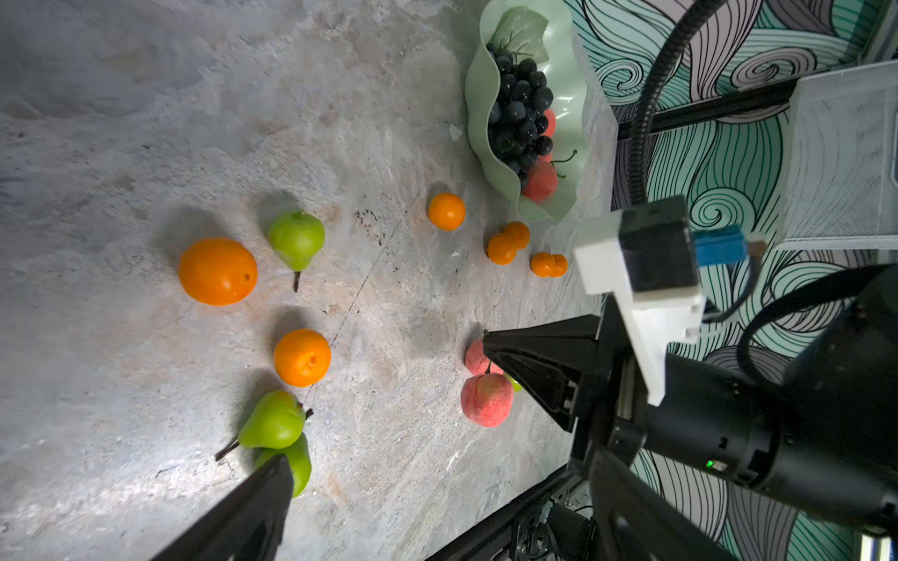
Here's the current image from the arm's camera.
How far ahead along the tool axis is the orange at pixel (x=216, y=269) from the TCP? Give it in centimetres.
7.6 centimetres from the fingertips.

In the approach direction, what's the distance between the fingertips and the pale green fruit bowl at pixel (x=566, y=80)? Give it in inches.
About 15.1 inches, forward only.

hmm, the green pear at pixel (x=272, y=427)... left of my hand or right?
Should be left.

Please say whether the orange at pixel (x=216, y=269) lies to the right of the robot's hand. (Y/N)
N.

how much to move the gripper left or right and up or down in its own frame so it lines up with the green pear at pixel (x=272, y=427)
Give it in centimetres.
Go 9.1 centimetres to the left and 5.3 centimetres down.

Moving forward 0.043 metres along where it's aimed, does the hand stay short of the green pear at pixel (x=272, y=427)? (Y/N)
Y.

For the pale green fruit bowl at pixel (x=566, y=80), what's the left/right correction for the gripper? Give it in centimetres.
Roughly 15.6 centimetres to the right.

